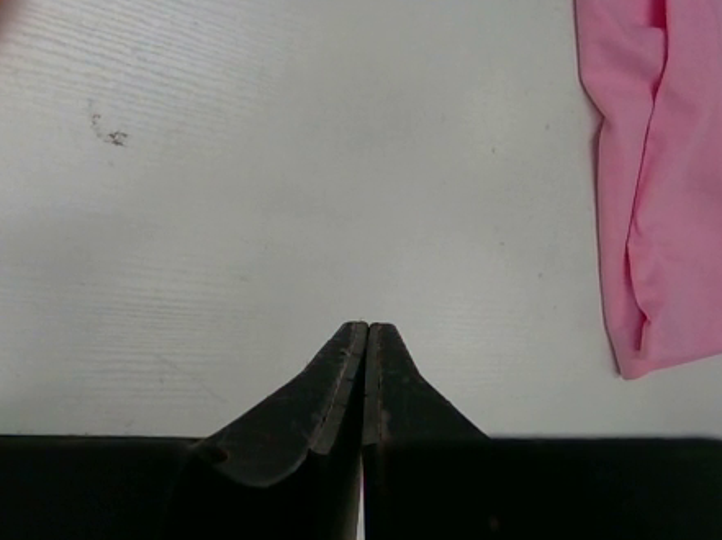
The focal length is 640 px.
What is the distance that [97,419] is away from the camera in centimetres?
30.2

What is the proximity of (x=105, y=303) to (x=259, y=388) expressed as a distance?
0.281ft

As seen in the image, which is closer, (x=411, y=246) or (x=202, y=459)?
(x=202, y=459)

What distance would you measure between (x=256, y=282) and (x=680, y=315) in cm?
28.4

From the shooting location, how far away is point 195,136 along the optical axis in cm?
29.6

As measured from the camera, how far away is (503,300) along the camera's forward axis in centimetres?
37.5

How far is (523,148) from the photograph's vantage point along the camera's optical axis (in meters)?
0.361

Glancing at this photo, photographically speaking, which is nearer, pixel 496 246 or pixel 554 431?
pixel 496 246

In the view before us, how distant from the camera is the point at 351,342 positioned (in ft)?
0.419

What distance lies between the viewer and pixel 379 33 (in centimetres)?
31.8

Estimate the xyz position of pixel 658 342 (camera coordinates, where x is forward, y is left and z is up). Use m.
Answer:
(0.413, -0.197, -0.048)

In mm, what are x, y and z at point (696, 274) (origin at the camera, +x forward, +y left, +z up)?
(417, -225, -3)

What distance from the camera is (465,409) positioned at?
0.380 meters

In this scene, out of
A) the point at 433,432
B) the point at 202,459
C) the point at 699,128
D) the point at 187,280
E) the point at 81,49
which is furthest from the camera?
the point at 699,128

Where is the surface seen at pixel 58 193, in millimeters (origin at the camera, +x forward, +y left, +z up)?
(280, 130, 33)

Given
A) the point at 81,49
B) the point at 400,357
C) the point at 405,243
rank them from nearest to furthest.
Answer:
the point at 400,357 → the point at 81,49 → the point at 405,243

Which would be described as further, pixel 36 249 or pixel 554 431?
pixel 554 431

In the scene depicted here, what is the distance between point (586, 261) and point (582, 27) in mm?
139

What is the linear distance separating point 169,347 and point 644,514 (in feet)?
0.977

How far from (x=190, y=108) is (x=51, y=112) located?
57mm

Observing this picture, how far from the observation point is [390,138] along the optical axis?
33.1 centimetres

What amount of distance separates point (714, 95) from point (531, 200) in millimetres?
151

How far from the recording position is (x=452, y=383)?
37.3 centimetres
